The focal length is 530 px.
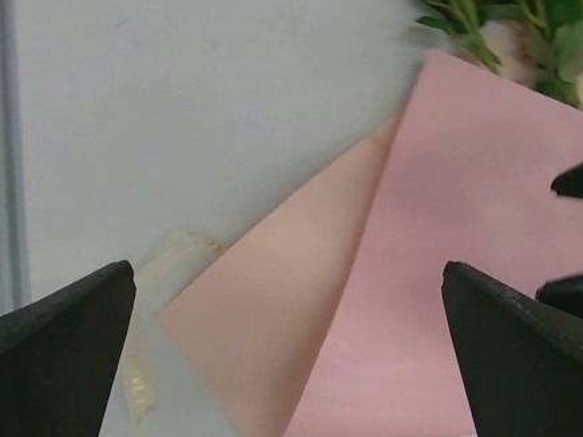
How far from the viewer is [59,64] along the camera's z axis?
492 mm

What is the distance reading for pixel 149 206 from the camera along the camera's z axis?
470 millimetres

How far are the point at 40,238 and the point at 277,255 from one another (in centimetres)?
21.1

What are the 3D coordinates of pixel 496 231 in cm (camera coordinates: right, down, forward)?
(18.3, 1.2, 46.6)

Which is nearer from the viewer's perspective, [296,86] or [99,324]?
[99,324]

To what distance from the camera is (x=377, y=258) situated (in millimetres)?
462

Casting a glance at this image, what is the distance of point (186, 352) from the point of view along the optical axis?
17.66 inches

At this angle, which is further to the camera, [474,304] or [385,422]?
[385,422]

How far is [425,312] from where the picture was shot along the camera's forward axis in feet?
1.490

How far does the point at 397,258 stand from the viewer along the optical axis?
46.2 centimetres

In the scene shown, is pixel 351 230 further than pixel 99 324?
Yes

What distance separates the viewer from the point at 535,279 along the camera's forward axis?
0.458 m

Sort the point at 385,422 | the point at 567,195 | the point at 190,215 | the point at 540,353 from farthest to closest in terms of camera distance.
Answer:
the point at 190,215, the point at 385,422, the point at 567,195, the point at 540,353

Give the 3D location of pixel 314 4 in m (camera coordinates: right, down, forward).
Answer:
(0.022, -0.205, 0.501)

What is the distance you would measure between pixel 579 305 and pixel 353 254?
257 mm

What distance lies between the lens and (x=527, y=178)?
472 millimetres

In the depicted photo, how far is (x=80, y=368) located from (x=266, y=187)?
365mm

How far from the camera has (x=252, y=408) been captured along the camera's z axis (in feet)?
1.448

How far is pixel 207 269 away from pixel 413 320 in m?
0.184

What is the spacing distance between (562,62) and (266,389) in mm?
386

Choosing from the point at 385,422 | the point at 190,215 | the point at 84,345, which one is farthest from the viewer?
the point at 190,215

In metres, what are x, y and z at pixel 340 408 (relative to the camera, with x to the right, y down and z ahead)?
(0.040, 0.154, 0.425)

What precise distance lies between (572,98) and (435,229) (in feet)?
0.592
